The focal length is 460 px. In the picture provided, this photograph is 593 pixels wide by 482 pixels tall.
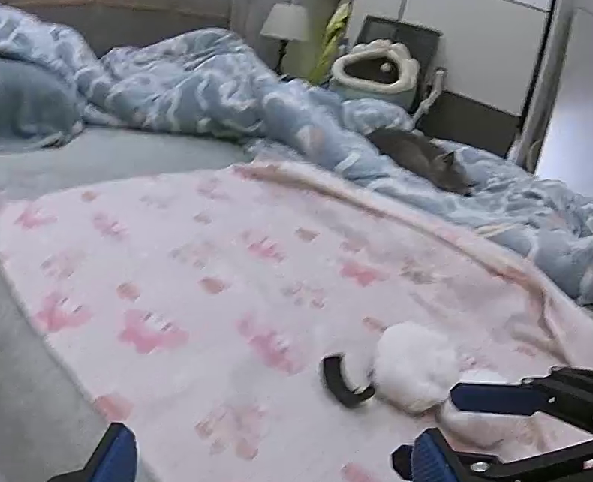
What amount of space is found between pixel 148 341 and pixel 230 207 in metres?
0.331

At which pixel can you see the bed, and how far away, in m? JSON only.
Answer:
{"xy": [4, 295], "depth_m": 0.415}

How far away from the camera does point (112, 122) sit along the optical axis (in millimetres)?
1042

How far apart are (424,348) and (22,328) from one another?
36.7 cm

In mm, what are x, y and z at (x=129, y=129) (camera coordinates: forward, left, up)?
(1047, 396, 280)

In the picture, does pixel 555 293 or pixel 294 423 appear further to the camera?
pixel 555 293

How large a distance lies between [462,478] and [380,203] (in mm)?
564

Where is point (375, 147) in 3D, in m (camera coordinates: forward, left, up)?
(1.064, -0.185, 0.222)

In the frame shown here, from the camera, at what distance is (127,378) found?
33.1 centimetres

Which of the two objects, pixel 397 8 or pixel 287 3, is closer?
pixel 397 8

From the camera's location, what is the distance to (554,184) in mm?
932

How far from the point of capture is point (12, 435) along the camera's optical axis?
0.386 meters

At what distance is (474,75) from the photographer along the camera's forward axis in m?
2.107

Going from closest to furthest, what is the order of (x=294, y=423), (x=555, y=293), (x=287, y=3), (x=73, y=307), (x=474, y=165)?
(x=294, y=423)
(x=73, y=307)
(x=555, y=293)
(x=474, y=165)
(x=287, y=3)

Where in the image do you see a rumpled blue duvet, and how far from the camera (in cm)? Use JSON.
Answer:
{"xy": [216, 91], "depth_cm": 100.6}

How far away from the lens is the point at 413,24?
2.236 metres

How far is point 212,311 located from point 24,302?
0.190 meters

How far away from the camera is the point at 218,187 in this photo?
74.0cm

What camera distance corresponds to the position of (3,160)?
2.361 feet
